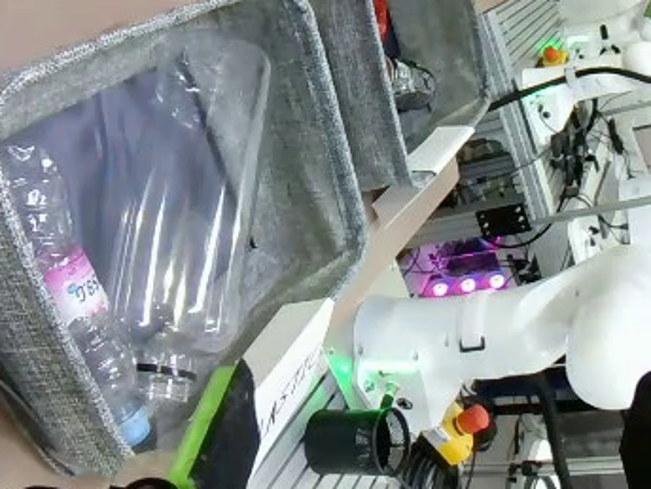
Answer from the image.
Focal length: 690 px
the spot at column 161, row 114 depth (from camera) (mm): 481
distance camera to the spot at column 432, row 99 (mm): 841
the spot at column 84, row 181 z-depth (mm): 420
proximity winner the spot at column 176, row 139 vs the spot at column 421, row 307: spot at column 176, row 139
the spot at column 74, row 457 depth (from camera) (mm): 344
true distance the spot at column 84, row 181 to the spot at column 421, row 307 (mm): 556
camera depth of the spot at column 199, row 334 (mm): 476
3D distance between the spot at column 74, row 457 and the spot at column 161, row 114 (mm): 248
